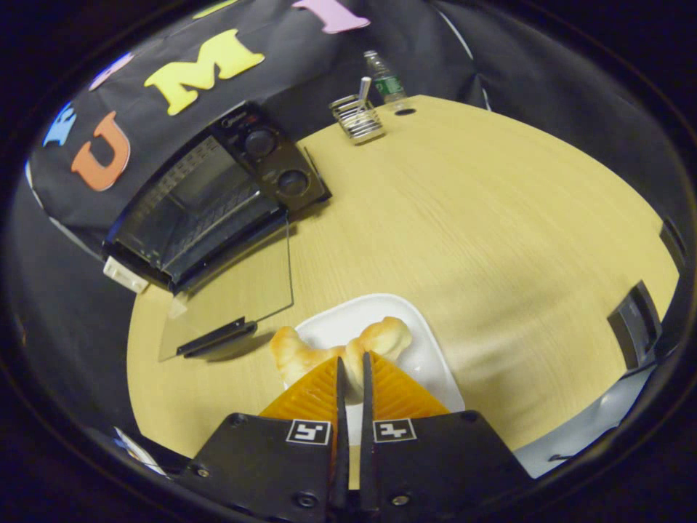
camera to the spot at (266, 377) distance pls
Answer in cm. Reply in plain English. Along the camera's viewing axis, the spot at (266, 377) is 19.8 centimeters out.
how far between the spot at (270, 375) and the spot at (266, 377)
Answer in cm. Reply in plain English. Measured in 3D, the distance from the spot at (270, 375) to the spot at (266, 377) is 0.5 centimeters.
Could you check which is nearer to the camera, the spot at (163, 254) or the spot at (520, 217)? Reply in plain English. Between the spot at (163, 254) and the spot at (520, 217), the one more in the foreground is the spot at (520, 217).
